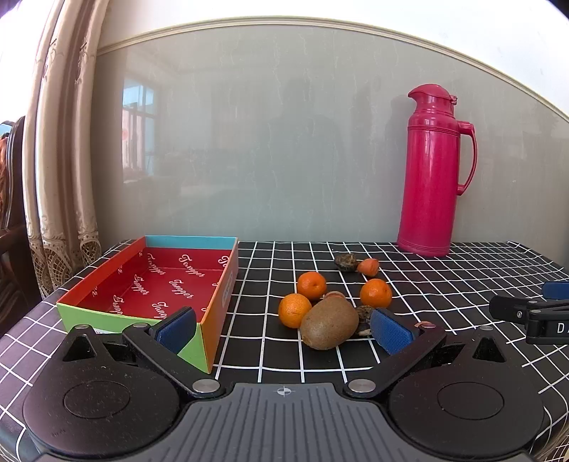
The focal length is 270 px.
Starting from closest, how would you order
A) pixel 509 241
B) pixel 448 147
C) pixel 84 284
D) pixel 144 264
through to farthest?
1. pixel 84 284
2. pixel 144 264
3. pixel 448 147
4. pixel 509 241

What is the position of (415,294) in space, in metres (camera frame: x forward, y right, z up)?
(0.373, 0.201, -0.076)

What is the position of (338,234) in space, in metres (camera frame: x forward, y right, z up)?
(0.641, 0.130, 0.027)

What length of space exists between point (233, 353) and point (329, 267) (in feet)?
0.87

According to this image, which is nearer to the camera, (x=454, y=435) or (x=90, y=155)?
(x=454, y=435)

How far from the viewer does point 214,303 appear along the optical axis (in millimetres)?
244

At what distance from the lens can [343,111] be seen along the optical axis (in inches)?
21.83

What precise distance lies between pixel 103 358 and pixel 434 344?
0.356ft

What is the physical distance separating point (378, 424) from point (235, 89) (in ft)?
2.12

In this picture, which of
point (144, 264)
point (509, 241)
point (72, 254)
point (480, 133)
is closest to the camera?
point (144, 264)

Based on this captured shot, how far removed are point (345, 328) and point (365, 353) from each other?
0.04 m

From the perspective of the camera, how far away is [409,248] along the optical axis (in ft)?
1.82

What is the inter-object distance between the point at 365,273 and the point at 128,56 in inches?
30.90

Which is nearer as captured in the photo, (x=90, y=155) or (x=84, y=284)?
(x=84, y=284)

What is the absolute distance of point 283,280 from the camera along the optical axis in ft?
1.37

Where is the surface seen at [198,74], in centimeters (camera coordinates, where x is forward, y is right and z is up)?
(51.6, -20.6, 41.0)

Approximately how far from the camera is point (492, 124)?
55.0 cm

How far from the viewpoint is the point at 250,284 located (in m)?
0.40

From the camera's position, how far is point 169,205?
61.0cm

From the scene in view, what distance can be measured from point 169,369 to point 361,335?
24.8 centimetres

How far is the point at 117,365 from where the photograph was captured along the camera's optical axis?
61mm

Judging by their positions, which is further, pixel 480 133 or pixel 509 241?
pixel 509 241

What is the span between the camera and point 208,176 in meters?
0.59
